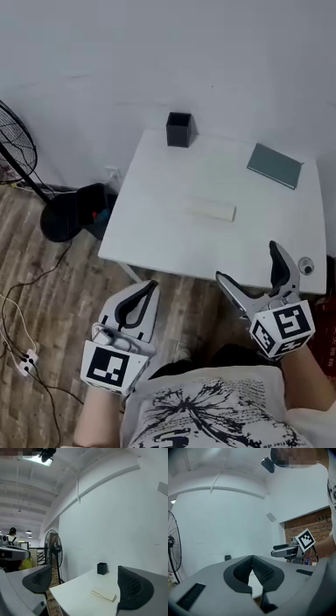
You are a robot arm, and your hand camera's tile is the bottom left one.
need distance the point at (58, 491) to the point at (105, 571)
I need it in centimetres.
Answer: Around 322.5 centimetres
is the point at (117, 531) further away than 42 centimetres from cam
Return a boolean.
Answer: True
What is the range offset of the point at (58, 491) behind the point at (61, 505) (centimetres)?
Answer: Around 39.3 centimetres
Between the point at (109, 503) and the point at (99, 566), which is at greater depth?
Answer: The point at (109, 503)
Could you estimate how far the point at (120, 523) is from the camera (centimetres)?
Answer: Around 63.9 centimetres
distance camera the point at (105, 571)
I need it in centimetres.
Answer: Around 58.7 centimetres
